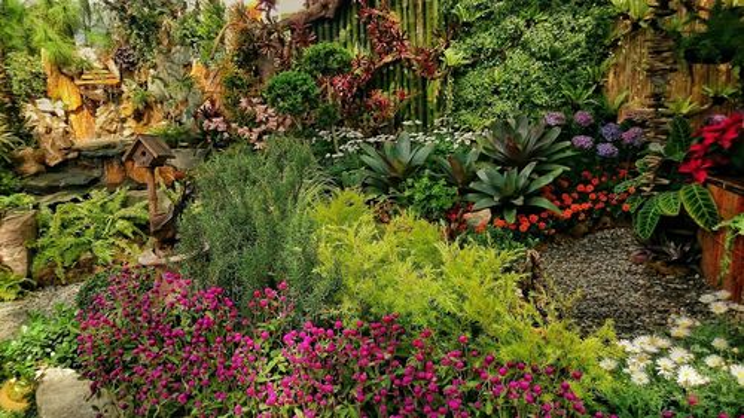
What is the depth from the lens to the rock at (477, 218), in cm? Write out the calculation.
Opposite edges: (464, 220), (491, 214)
Actual size parallel to the image plane ≈ 27.0 cm
Size in pixels = √((491 − 464)² + (220 − 214)²) = 28 px
Focal length ≈ 580 px
Depth = focal length × actual size ÷ size in pixels = 580 × 27.0 ÷ 28 = 559.3 cm
